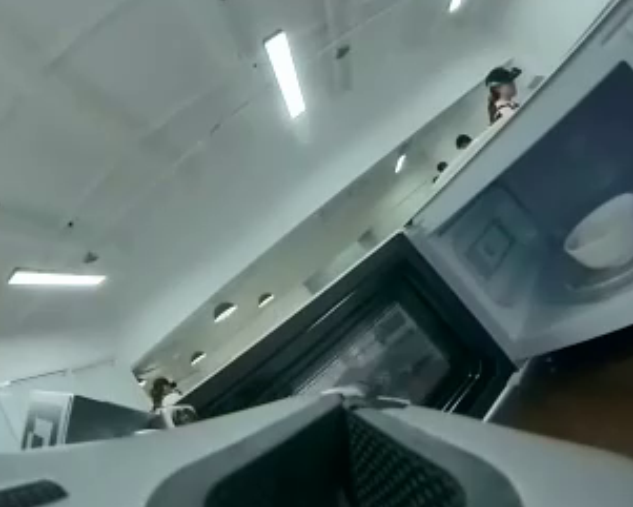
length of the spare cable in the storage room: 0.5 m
[request] Point (602, 203) and point (480, 402): which one is nearer to the camera? Format: JSON
[reply] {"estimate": "point (480, 402)"}
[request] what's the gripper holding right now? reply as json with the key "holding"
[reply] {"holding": null}
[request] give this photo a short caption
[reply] tilted view of an open kitchen appliance
[request] Please report the distance between the lens and the bowl at (606, 230). Report lengths in mm. Format: JSON
[reply] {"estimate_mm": 247}
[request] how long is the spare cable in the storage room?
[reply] the spare cable is 0.5 m long.
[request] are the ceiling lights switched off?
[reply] no, the ceiling lights are on.
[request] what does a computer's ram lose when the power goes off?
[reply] it loses the data it was temporarily storing.
